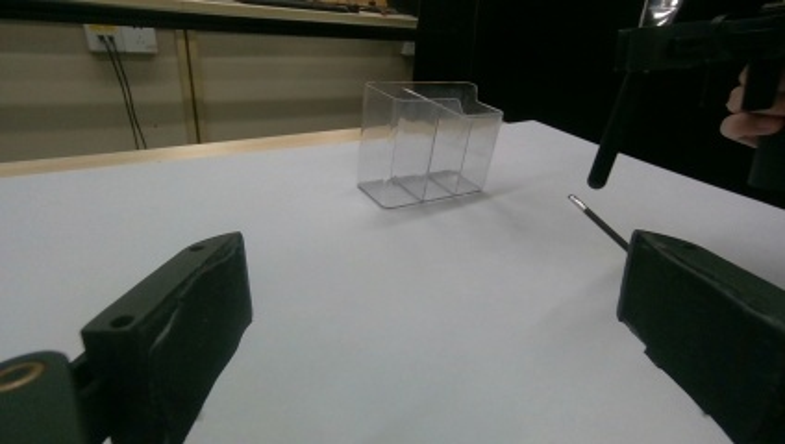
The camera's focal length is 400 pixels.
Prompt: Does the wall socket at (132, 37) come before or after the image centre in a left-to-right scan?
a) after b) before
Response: b)

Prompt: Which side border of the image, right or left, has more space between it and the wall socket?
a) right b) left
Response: a)

